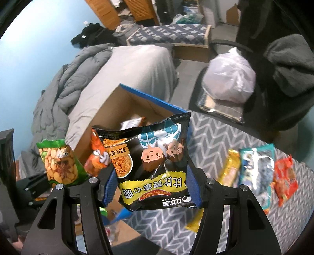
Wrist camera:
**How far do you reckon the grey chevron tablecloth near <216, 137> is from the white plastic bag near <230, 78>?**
approx. 11.9 inches

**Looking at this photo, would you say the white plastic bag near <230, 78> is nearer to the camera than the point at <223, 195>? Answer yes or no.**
no

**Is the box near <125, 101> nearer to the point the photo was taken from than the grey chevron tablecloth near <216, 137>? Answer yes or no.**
no

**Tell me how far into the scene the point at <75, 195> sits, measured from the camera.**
approx. 2.5 inches

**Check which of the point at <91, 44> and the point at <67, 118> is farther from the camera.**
the point at <91, 44>

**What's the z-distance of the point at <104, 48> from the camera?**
approx. 44.9 inches

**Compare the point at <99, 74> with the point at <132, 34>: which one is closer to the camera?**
the point at <99, 74>

